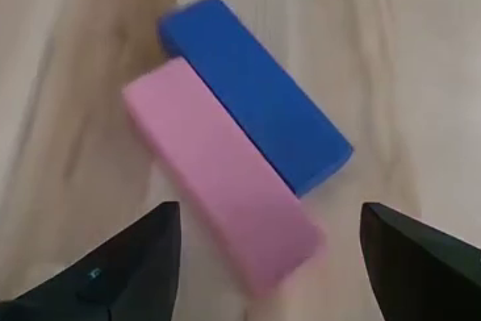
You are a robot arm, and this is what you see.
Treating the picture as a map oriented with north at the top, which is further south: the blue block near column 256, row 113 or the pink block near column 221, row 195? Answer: The pink block
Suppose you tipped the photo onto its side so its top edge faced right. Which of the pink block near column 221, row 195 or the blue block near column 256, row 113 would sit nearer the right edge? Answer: The blue block
